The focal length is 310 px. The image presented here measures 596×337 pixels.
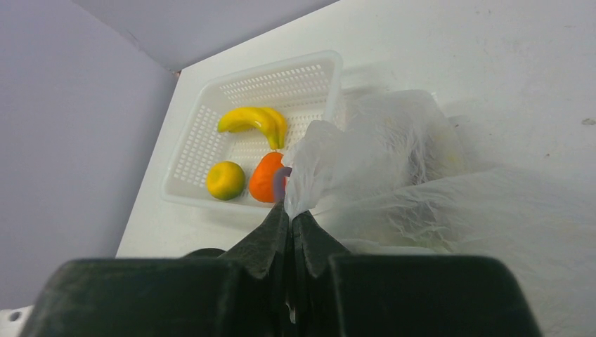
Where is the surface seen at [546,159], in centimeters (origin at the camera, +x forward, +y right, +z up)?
(34.0, 28.3, 1.0)

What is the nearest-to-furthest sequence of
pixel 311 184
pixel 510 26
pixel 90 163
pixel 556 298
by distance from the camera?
pixel 311 184, pixel 556 298, pixel 510 26, pixel 90 163

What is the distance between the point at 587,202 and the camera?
305 mm

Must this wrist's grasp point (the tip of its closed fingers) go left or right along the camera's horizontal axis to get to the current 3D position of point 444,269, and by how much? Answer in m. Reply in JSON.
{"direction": "right", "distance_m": 0.019}

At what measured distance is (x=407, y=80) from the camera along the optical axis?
0.487 metres

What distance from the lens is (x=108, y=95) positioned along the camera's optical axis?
838 mm

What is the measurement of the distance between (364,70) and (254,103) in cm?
22.9

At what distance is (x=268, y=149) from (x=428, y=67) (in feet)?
1.034

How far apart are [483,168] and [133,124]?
2.903ft

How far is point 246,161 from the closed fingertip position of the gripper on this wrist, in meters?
0.485

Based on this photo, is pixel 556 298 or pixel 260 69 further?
pixel 260 69

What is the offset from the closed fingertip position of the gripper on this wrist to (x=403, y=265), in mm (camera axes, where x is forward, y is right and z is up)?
(-117, 14, 8)

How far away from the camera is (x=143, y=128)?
91.5 centimetres

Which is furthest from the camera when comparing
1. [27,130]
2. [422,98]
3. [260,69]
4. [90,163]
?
[90,163]

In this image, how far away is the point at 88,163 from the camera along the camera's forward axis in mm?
785

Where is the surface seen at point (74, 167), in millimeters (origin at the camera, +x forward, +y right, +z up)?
(757, -554, 2)

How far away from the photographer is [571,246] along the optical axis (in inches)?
11.65

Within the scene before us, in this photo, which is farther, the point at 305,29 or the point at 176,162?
the point at 305,29

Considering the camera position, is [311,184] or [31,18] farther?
[31,18]

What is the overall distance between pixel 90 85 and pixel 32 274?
478 mm

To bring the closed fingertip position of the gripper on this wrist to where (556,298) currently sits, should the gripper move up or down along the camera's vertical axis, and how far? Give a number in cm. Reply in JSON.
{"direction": "down", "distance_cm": 10.6}

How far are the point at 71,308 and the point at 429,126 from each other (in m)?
0.399

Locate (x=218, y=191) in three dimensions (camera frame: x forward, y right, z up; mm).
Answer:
(555, -141, -42)

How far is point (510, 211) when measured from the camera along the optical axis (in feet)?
1.076

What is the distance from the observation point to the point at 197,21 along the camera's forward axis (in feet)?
2.630

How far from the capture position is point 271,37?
767 mm

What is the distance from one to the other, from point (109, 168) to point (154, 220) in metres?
0.225
